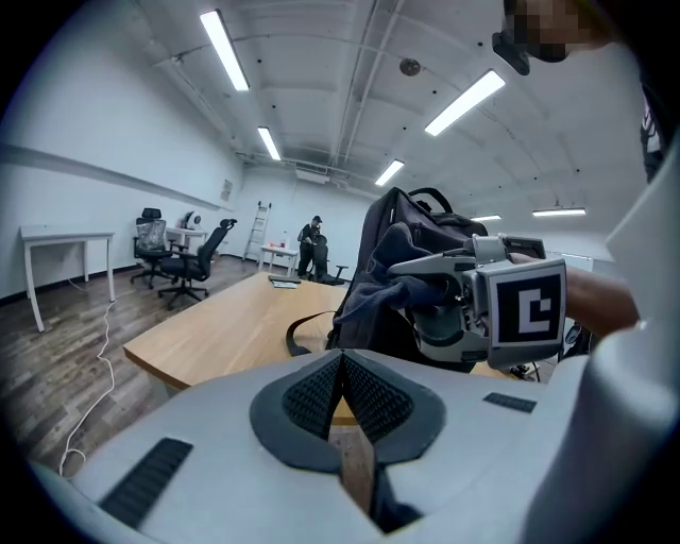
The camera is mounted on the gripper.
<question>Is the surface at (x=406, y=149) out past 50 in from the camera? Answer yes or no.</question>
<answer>yes</answer>
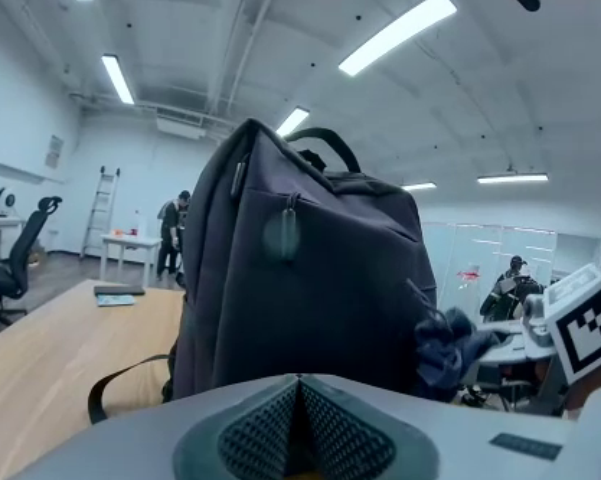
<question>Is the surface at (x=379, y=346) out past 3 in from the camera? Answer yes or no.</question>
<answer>yes</answer>
